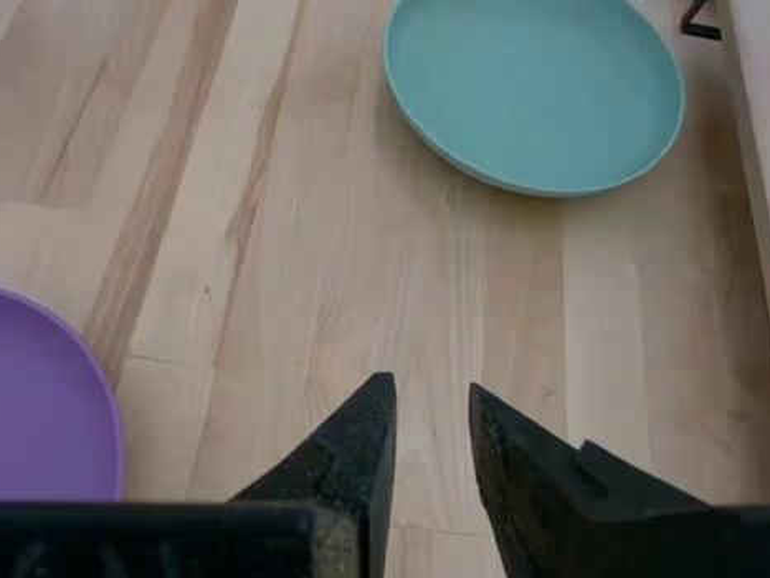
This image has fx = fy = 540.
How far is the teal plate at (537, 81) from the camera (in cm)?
34.6
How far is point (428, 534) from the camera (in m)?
0.256
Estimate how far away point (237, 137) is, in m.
0.332
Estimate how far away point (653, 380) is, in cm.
29.8
